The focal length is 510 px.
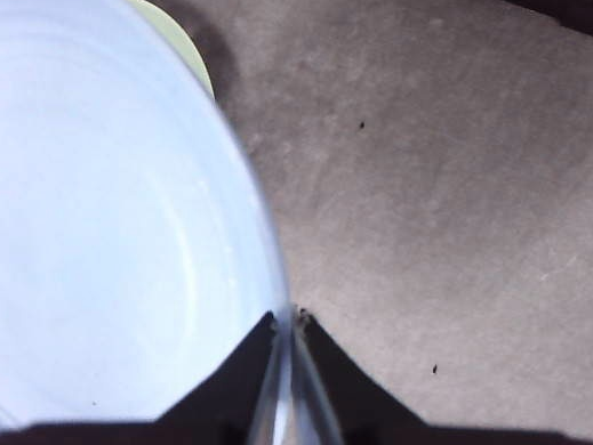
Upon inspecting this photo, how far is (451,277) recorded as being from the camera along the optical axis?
33.0 centimetres

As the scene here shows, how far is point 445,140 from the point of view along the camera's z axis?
0.33 m

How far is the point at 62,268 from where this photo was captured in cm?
18.2

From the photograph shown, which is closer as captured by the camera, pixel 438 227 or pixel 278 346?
pixel 278 346

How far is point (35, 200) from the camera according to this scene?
179 millimetres

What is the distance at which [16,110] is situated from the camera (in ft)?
0.56

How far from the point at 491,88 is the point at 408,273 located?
0.13 m

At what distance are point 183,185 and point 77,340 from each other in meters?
0.07

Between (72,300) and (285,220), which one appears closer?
(72,300)

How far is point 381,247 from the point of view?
1.126ft

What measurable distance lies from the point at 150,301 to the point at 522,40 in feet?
0.87

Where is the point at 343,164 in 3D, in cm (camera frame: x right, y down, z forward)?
(3.2, -3.9, 34.8)

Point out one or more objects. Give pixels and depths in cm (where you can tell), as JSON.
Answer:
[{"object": "green plate", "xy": [175, 39]}, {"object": "blue plate", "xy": [79, 240], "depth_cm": 17.7}]

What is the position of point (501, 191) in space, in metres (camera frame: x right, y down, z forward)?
(0.126, -0.019, 0.318)

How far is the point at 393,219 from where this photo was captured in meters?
0.34

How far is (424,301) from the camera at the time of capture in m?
0.34

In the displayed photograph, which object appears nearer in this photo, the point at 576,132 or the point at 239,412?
the point at 239,412

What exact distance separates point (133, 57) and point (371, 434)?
0.427 ft
